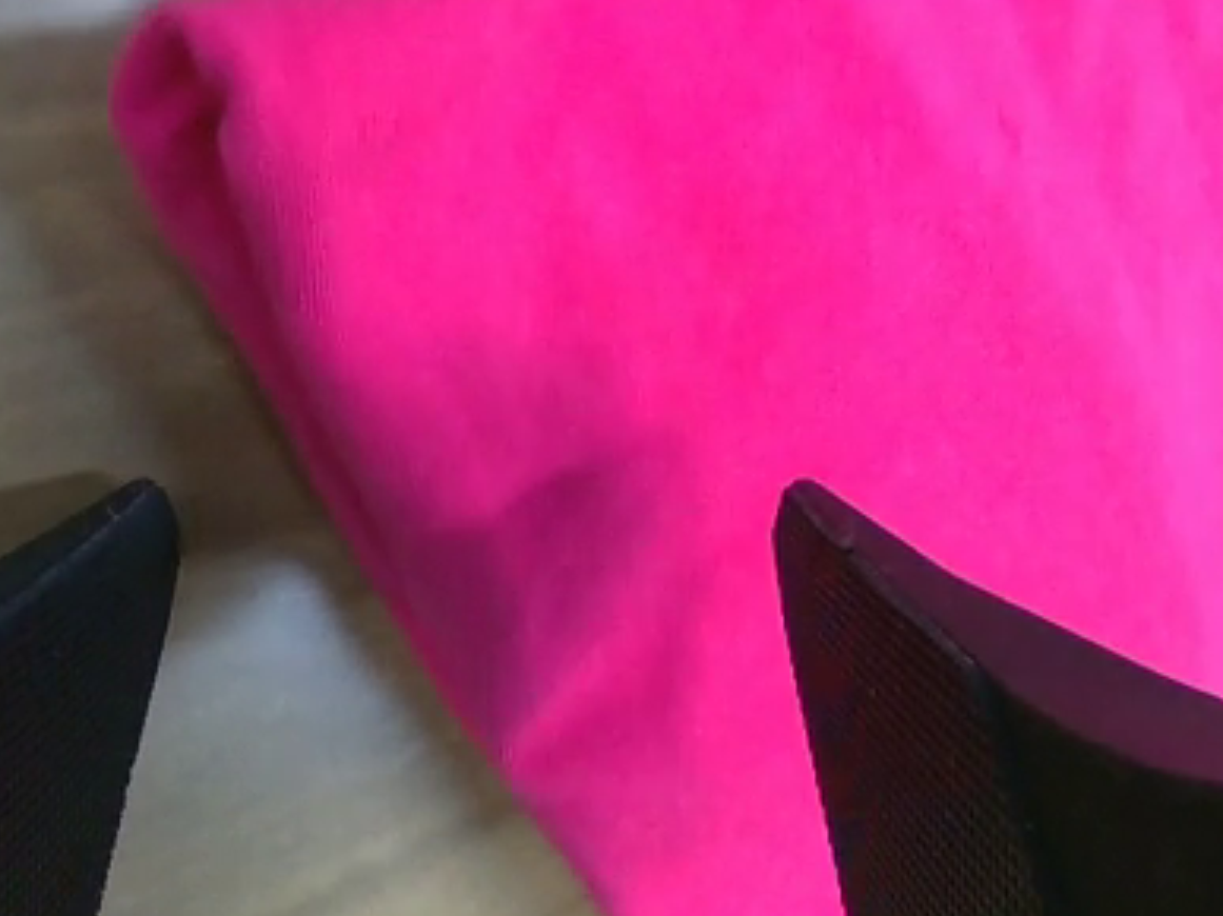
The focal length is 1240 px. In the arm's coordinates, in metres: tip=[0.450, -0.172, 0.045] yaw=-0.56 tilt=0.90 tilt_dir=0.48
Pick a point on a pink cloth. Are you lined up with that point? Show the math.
Pink cloth: pixel (908, 61)
Going straight down, the gripper lands at: (428, 491)
Gap right in the image ≈ 0.083 m
Gap up in the image ≈ 0.057 m
Image right, in the arm's axes = (cos(yaw), sin(yaw)) = (cos(-0.56), sin(-0.56)) = (0.847, -0.531)
Image up, in the arm's axes = (-sin(yaw), cos(yaw)) = (0.531, 0.847)
Move = gap right × image right + gap up × image up = 0.083 × (0.847, -0.531) + 0.057 × (0.531, 0.847) = (0.101, 0.004) m
Target = tip + move = (0.450, -0.172) + (0.101, 0.004) = (0.551, -0.168) m
Distance to move = √(0.101² + 0.004²) = 0.101 m
Lined up (within 0.02 m)? 0.101 ≥ 0.02, so no
